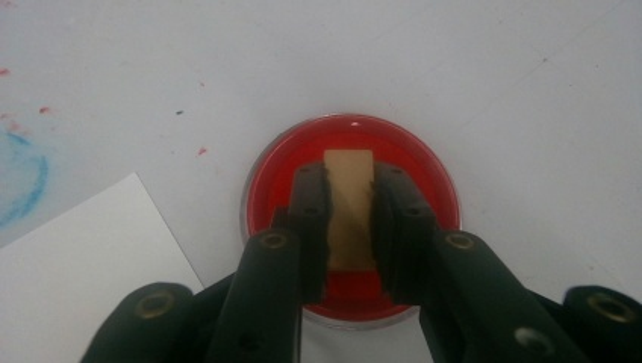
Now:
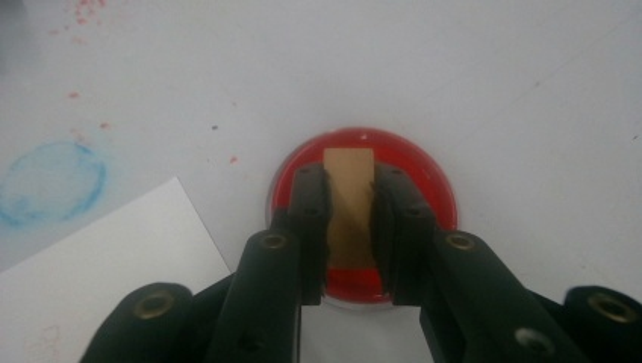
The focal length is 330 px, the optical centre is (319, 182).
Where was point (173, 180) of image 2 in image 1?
[131, 177]
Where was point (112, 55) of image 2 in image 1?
[51, 22]
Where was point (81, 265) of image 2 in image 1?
[20, 281]
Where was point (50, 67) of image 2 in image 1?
out of view
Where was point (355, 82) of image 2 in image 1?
[342, 58]
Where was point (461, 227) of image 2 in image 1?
[461, 227]
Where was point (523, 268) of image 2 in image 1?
[527, 270]
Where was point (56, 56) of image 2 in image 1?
out of view
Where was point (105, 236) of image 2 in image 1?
[50, 246]
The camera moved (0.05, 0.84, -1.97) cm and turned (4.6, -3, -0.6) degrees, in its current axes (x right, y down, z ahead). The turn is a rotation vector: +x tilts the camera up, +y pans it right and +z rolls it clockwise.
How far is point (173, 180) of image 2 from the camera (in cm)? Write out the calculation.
Same point in image 1: (131, 177)
Lens distortion: small
Corrected for the turn = (131, 177) rotated by (-4.6, 3, 0.6) degrees = (153, 201)
Disparity in y = 201 - 180 = 21 px
Pixels from centre = 201 - 182 = 19 px
Depth = (focal length * move down - pixels from centre * move ahead) / disparity = (330 * 0.84 - 19 * (-1.97)) / 21 = (277.2 - (-37.43)) / 21 = 314.63 / 21 = 15.0 cm
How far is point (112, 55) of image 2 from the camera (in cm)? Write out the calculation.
Same point in image 1: (51, 22)
Lens distortion: small
Corrected for the turn = (51, 22) rotated by (-4.6, 3, 0.6) degrees = (88, 56)
Disparity in x = 88 - 112 = -24 px
Pixels from centre = 88 - 319 = -231 px
Depth = (focal length * move right - pixels from centre * move ahead) / disparity = (330 * 0.05 - (-231) * (-1.97)) / (-24) = (16.5 - 455.07) / (-24) = -438.57 / (-24) = 18.3 cm
